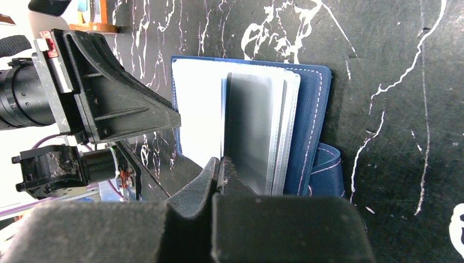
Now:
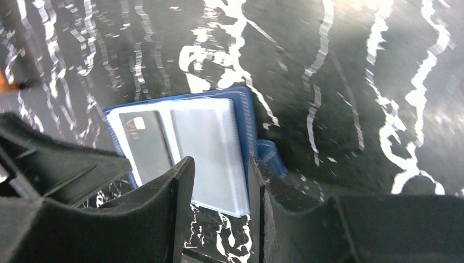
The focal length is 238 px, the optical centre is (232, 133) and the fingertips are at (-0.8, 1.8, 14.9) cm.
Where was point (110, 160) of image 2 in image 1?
[162, 109]
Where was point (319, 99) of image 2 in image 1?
[379, 127]
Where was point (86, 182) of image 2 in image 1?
[135, 121]
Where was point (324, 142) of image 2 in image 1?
[368, 184]
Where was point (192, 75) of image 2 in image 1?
[247, 56]
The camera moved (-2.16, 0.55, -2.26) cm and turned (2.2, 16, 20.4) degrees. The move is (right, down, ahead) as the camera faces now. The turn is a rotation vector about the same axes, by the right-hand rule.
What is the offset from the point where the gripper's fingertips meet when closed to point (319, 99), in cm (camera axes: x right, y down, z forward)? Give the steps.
In image 1: (379, 127)
Lens distortion: small
Without the rotation = (379, 127) rotated by (-2.2, -16, -20.4) degrees = (292, 102)
Shift in x = 292 - 319 = -27 px
Pixels from centre = 292 - 232 = 60 px
Depth = (focal length * move right - pixels from centre * move ahead) / shift = (238 * (-2.16) - 60 * (-2.26)) / (-27) = (-514.08 - (-135.6)) / (-27) = -378.48 / (-27) = 14.0 cm
Right of the camera = (x - centre x) * depth / focal length = (319 - 232) * 14.0 / 238 = 5.1 cm
Down from the camera = (y - centre y) * depth / focal length = (99 - 133) * 14.0 / 238 = -2.0 cm
From the fingertips = (right, down, depth) - fingertips = (5.1, -2.0, 14.0) - (-0.8, 1.8, 14.9) = (5.9, -3.8, -0.9) cm
Between the fingers? no
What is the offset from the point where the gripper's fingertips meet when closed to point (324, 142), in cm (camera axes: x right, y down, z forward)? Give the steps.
In image 1: (368, 184)
Lens distortion: small
Without the rotation = (368, 184) rotated by (-2.2, -16, -20.4) degrees = (301, 153)
Shift in x = 301 - 324 = -23 px
Pixels from centre = 301 - 232 = 69 px
Depth = (focal length * move right - pixels from centre * move ahead) / shift = (238 * (-2.16) - 69 * (-2.26)) / (-23) = (-514.08 - (-155.94)) / (-23) = -358.14 / (-23) = 15.6 cm
Right of the camera = (x - centre x) * depth / focal length = (324 - 232) * 15.6 / 238 = 6.0 cm
Down from the camera = (y - centre y) * depth / focal length = (142 - 133) * 15.6 / 238 = 0.6 cm
From the fingertips = (right, down, depth) - fingertips = (6.0, 0.6, 15.6) - (-0.8, 1.8, 14.9) = (6.8, -1.2, 0.7) cm
Between the fingers? no
